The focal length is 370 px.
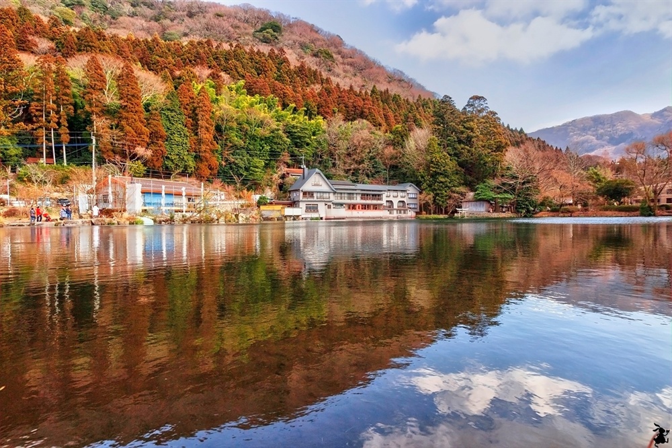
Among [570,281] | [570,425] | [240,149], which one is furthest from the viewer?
[240,149]

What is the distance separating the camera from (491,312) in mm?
5211

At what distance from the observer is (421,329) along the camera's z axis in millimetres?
4496

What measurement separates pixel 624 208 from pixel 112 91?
56.8 metres

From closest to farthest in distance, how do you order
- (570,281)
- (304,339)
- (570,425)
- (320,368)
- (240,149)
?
(570,425) → (320,368) → (304,339) → (570,281) → (240,149)

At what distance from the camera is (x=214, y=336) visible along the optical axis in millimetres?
4195

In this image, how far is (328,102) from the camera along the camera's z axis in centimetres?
5897

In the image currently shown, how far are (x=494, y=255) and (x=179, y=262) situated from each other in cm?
887

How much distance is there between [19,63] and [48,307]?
37428 mm

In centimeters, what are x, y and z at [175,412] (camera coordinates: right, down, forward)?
(-116, 137, 267)

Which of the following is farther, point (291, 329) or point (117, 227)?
point (117, 227)

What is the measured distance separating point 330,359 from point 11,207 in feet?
104

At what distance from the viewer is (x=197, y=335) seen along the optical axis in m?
4.21

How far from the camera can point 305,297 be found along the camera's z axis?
5.89 m

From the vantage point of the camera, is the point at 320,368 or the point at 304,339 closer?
the point at 320,368

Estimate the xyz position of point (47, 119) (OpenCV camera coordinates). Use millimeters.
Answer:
(-25340, -9174, 32375)

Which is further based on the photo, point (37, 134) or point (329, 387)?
point (37, 134)

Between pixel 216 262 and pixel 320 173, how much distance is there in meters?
35.6

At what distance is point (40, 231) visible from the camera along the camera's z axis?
1953 centimetres

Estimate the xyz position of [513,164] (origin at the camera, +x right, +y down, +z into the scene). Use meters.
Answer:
(23.27, -7.79, 48.28)

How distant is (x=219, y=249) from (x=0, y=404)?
31.4 feet

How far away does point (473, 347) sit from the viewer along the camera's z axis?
13.0 feet

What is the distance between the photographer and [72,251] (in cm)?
1130
